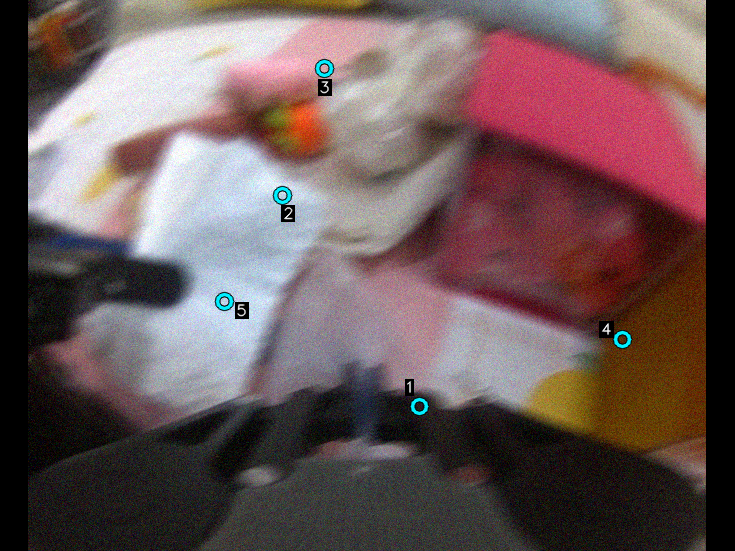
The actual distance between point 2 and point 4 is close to 0.20 metres.
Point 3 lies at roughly 0.37 metres from the camera.
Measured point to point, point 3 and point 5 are 0.34 metres apart.
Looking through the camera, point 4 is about 0.17 metres away.
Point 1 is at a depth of 0.09 metres.
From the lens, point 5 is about 0.15 metres away.
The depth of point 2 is 0.14 metres.
